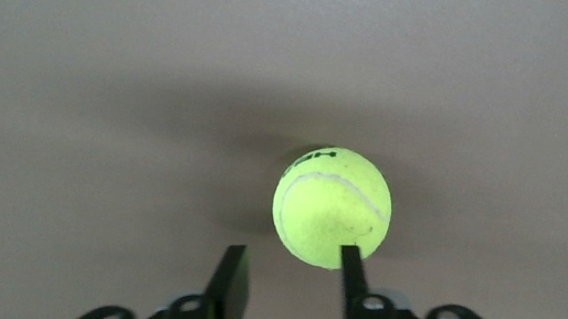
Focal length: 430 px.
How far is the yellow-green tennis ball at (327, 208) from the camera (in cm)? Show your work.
Real size ≈ 6.4 cm
Endpoints: (277, 228), (387, 185)
Size in pixels = √((387 - 277)² + (228 - 185)²) = 118 px
Depth = focal length · real size / size in pixels = 430 · 6.4 / 118 = 23.3 cm
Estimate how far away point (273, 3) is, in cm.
24.7
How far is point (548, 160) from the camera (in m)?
0.272
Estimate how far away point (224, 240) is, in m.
0.273
